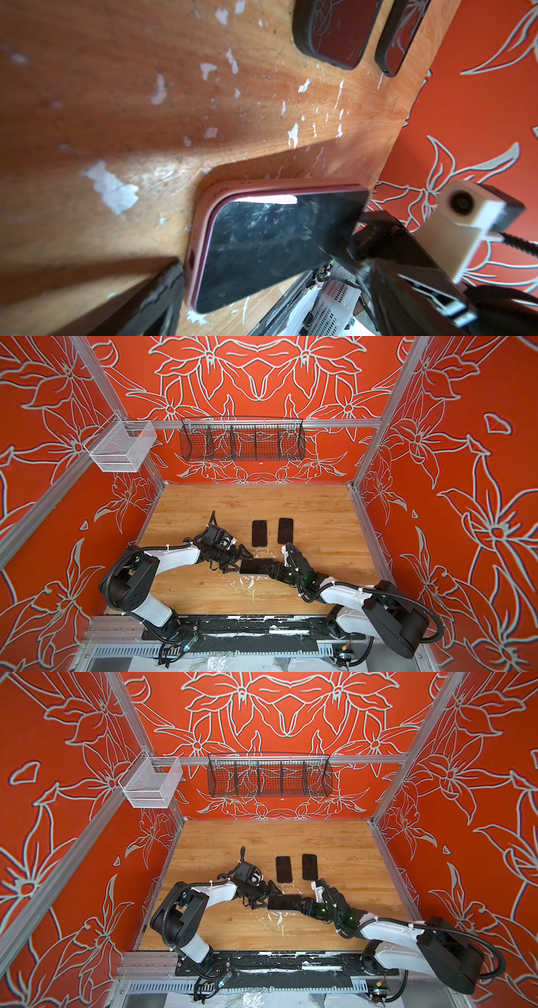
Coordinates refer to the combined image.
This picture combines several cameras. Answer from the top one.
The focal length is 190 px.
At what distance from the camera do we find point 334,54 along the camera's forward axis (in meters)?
0.107

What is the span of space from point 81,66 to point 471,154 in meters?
0.735

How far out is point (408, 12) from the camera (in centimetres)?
16.7

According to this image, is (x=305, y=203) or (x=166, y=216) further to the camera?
(x=305, y=203)

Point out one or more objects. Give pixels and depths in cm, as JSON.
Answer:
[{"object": "pink phone case", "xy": [200, 218], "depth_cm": 8.6}]

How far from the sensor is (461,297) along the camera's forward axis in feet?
0.487

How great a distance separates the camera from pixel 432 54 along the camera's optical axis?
16.47 inches

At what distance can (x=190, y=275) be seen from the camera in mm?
96

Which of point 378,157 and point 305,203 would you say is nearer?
point 305,203

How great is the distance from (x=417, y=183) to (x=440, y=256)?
0.503 metres

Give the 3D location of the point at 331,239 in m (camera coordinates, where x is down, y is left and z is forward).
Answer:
(0.068, -0.054, 0.176)

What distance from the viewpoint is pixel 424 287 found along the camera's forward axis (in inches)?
5.82

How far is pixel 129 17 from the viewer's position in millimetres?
48

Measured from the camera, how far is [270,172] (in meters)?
0.125

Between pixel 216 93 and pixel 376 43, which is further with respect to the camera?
pixel 376 43

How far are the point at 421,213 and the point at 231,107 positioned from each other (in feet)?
2.407

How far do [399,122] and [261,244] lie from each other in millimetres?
479

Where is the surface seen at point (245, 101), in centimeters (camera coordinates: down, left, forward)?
(-2.6, 1.3, 8.6)
